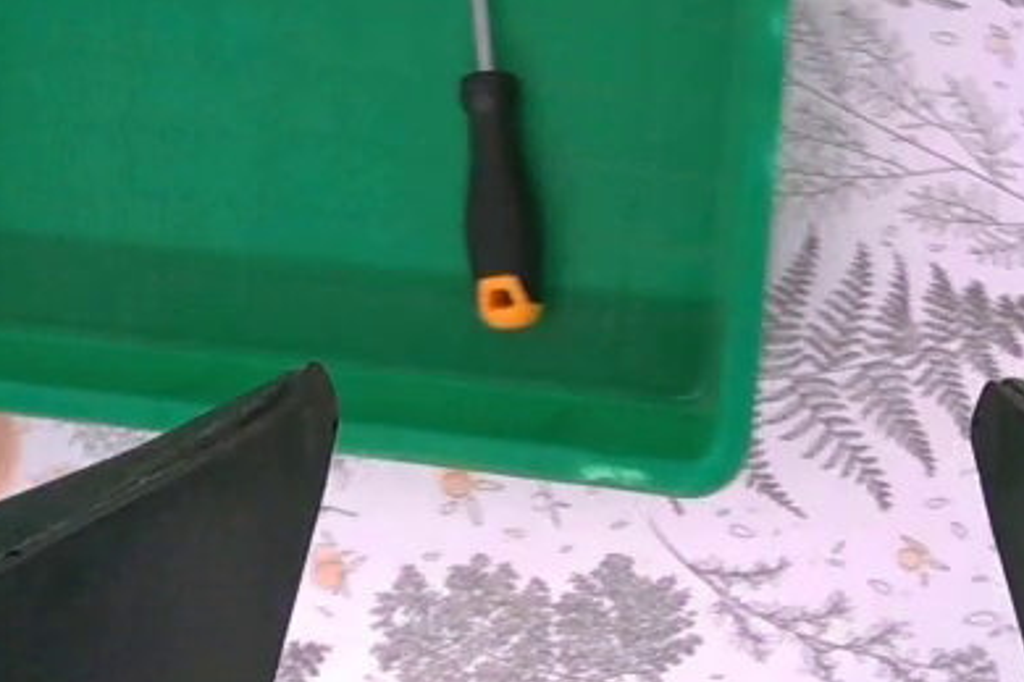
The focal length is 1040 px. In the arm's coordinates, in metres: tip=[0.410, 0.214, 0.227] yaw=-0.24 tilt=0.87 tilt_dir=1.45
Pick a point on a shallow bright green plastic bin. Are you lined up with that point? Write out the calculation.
Shallow bright green plastic bin: at (775, 35)
Going straight down, the gripper lands at: (728, 330)
Gap right in the picture ≈ 0.013 m
Gap up in the picture ≈ 0.085 m
Picture right, in the arm's axes = (cos(yaw), sin(yaw)) = (cos(-0.24), sin(-0.24)) = (0.971, -0.238)
Picture up, in the arm's axes = (-sin(yaw), cos(yaw)) = (0.238, 0.971)
Move = gap right × picture right + gap up × picture up = 0.013 × (0.971, -0.238) + 0.085 × (0.238, 0.971) = (0.033, 0.079) m
Goal = tip + move = (0.410, 0.214) + (0.033, 0.079) = (0.443, 0.293) m
Distance to move = √(0.033² + 0.079²) = 0.086 m
Lined up (within 0.02 m)? 0.086 ≥ 0.02, so no
